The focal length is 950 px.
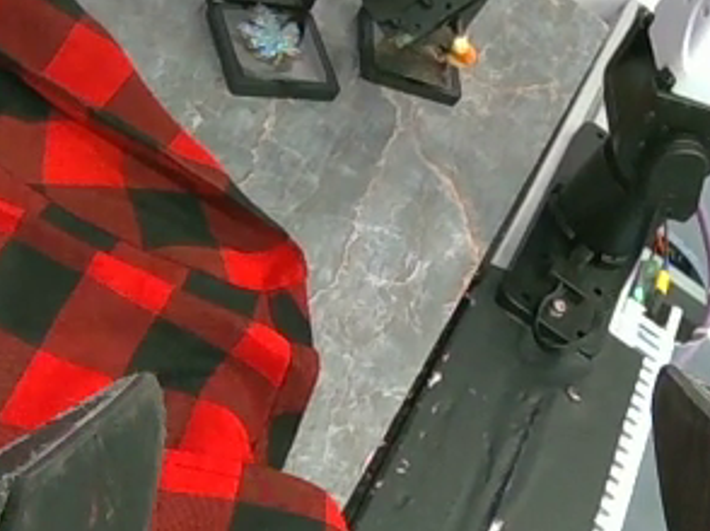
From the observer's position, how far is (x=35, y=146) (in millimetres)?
471

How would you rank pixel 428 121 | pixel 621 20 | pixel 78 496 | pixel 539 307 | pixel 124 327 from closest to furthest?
pixel 78 496 < pixel 124 327 < pixel 539 307 < pixel 428 121 < pixel 621 20

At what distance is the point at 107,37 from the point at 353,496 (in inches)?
10.79

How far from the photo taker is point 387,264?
531 mm

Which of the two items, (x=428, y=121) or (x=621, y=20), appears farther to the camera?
(x=621, y=20)

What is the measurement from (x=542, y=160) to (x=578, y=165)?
0.03m

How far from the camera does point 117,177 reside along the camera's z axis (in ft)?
1.59

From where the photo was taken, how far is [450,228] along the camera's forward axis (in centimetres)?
56.8

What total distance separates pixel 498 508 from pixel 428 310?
117mm

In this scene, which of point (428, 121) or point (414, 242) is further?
point (428, 121)

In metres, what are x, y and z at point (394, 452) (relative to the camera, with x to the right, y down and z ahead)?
(0.020, 0.092, 0.465)

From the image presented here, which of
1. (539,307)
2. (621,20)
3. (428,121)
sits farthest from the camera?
(621,20)

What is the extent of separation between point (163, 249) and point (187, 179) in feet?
0.14

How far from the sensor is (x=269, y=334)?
443 mm

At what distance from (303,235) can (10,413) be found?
0.18 m

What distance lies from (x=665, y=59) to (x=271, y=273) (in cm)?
23.3

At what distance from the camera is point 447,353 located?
513mm

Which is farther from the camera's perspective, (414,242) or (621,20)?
(621,20)

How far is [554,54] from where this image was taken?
71.9cm

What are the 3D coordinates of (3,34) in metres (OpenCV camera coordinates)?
(-0.178, -0.117, 0.493)

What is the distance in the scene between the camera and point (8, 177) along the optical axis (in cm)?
45.6

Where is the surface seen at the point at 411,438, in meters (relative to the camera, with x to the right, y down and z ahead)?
(0.029, 0.086, 0.472)

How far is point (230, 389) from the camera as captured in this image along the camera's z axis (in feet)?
1.42
